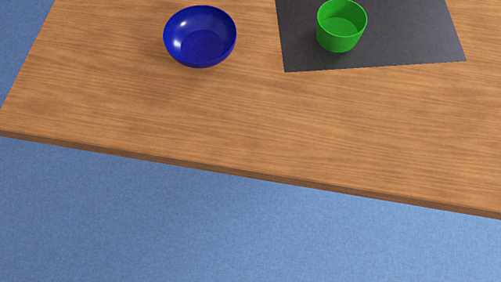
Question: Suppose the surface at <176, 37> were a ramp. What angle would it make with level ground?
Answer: 40 degrees

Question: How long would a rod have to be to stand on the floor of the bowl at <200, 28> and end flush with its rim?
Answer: 3.0 cm

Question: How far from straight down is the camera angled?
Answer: 25 degrees

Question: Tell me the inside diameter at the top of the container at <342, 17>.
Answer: 6.7 cm

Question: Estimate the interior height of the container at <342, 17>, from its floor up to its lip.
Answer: 3.4 cm

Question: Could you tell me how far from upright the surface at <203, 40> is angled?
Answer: 90 degrees

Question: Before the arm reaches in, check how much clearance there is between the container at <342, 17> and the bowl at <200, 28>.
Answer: 11.5 cm

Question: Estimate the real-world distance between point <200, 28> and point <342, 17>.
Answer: 21.5 cm

